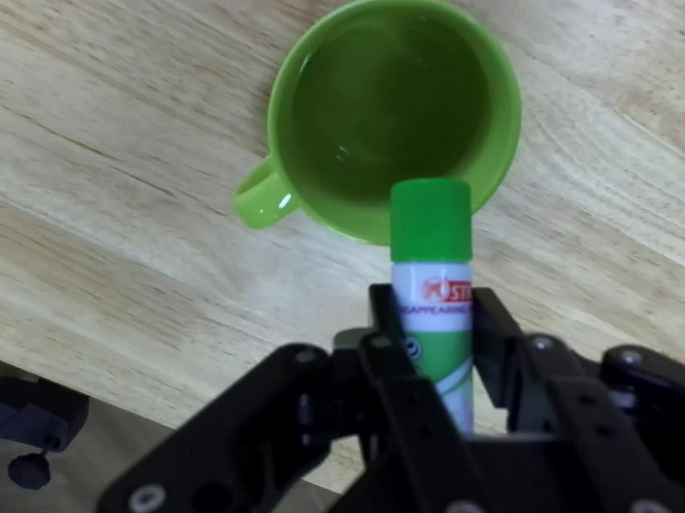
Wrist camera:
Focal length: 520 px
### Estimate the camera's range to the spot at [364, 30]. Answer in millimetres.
Somewhere near 245 mm.

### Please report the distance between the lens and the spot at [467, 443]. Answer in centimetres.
Maybe 9.5 cm.

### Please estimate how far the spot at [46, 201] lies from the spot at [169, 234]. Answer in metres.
Approximately 0.072 m.

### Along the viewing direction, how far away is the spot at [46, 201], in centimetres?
The depth is 30.1 cm.

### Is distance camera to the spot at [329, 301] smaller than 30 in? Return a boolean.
True

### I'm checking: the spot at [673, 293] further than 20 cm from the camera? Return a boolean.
True

